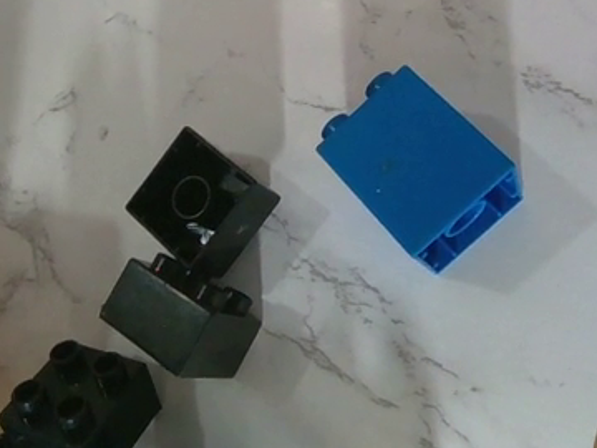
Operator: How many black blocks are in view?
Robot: There are three black blocks in view.
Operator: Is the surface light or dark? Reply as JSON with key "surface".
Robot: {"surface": "light"}
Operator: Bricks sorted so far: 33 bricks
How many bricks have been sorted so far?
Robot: So far, 33 bricks have been sorted.
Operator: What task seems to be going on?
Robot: Picking up or sorting toy bricks
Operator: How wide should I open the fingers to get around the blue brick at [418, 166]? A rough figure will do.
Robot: 32 millimeters
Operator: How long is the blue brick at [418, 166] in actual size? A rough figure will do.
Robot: 49 millimeters
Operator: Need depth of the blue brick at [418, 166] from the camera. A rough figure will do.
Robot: 156 millimeters
